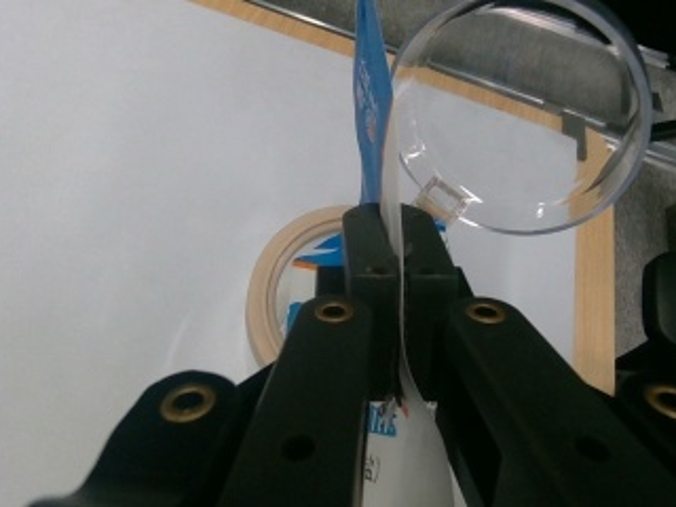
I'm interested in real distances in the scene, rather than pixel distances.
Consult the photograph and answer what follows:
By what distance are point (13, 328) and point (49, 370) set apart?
28 mm

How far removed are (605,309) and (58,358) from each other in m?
0.332

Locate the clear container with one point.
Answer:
(522, 117)

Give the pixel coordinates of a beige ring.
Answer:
[271,277]

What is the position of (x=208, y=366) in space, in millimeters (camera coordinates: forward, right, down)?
(236, -66, 58)

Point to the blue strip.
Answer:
[372,100]

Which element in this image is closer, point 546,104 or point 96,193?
point 96,193

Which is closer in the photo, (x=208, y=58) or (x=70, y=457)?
(x=70, y=457)

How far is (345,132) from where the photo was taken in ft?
1.012

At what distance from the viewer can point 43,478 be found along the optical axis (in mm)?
206

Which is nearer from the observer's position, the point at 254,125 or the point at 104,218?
the point at 104,218

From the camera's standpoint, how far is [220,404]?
0.201 ft

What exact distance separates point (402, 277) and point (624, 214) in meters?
1.318

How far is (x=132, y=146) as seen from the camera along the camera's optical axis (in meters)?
0.275

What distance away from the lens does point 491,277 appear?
290 millimetres

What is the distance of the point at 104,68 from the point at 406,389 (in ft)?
0.962

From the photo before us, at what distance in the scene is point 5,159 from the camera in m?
0.257

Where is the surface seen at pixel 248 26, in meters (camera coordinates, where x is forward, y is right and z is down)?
(0.326, -0.063, -0.161)

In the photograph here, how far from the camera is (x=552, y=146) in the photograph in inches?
13.33

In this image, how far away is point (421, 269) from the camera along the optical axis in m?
0.089
